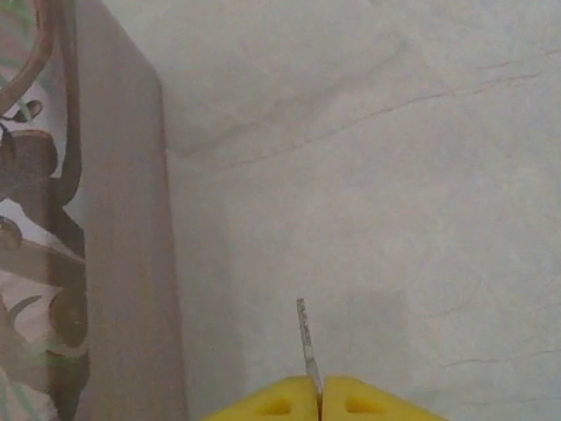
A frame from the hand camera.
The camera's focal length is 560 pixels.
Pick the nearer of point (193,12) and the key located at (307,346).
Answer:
the key located at (307,346)
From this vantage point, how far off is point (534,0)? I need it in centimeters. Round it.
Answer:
20 centimeters
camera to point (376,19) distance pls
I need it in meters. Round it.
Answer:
0.20 meters
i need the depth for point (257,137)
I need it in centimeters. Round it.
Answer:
20 centimeters
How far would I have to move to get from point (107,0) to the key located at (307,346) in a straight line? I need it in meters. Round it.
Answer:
0.15 meters
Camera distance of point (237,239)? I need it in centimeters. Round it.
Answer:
19 centimeters
